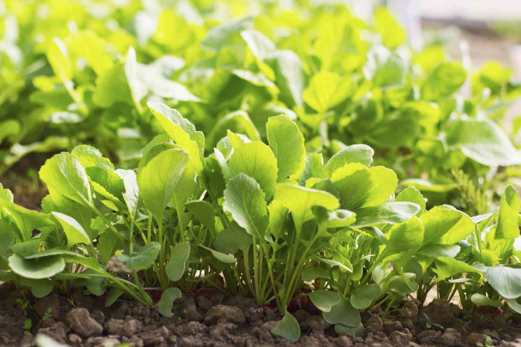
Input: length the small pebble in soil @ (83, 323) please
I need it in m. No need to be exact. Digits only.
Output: 0.03
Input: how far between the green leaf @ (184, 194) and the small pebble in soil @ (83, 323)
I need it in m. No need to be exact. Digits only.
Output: 0.13
